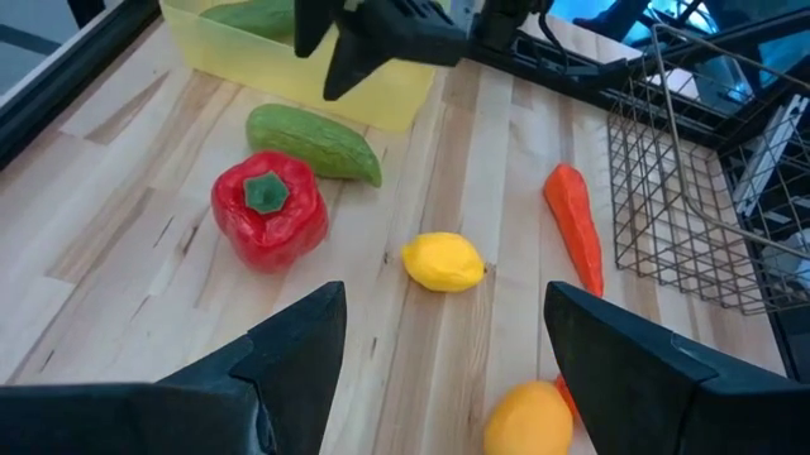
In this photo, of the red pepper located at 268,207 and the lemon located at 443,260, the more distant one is the lemon.
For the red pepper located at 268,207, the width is 0.07 m.
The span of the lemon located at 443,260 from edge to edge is 0.06 m.
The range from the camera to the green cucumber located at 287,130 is 0.35 m.
